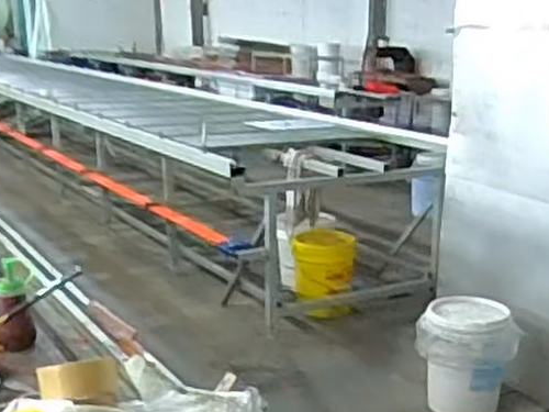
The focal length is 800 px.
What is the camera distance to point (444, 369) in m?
2.73

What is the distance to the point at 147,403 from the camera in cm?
112.6

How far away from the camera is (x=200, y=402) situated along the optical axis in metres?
1.08

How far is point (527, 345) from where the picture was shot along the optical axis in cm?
257.6

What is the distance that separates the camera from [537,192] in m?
2.77

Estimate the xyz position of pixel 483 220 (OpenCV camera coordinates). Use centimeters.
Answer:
(77.0, 5.1, 288.1)

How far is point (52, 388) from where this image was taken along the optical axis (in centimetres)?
115.7

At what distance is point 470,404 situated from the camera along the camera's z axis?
278.7cm

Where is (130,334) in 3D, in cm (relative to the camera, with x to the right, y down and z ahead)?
(-25.3, 23.2, 145.4)

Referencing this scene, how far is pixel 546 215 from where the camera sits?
277.1cm

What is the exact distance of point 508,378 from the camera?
107.13 inches

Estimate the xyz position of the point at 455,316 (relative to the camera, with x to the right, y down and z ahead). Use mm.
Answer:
(626, 384, 2695)
